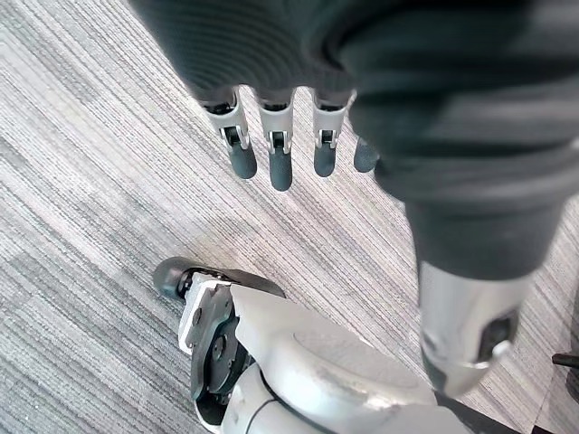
What is the depth value of point 431,372 in centimetres? No need to be exact.
Answer: The camera is 8 cm from point 431,372.
From the camera's point of view, is point 392,85 more than 2 cm away? Return a boolean.
Answer: true
Which is the more faraway one, point 314,393 or point 156,47?
Answer: Point 156,47 lies farther out.
What's the range from the camera to point 271,325 in centimetres? No need to be exact.
Answer: The camera is 10 cm from point 271,325.
how far apart point 375,371 and point 156,47
Give it in centimetres. No need to be exact.
Answer: ~51 cm
how far point 271,325 from point 392,85
Give it in centimetres. No need to be exact.
Answer: About 9 cm.
What distance is point 375,371 from the camera at in centimetres? No need to be exact.
Answer: 8 cm, roughly.
